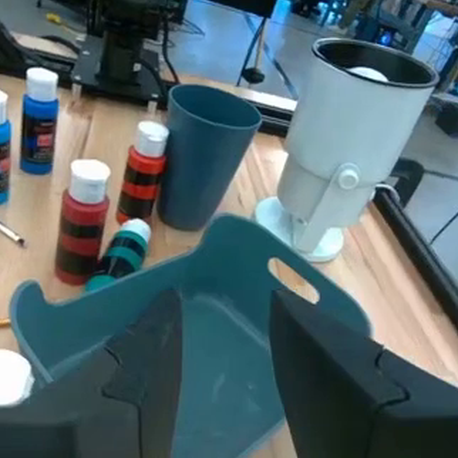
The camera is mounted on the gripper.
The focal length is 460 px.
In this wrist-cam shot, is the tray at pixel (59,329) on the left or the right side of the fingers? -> That's left.
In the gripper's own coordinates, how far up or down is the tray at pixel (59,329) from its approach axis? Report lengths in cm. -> It's 8.9 cm down in the gripper's frame.
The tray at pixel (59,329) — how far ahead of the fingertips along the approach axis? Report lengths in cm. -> Approximately 15.5 cm.
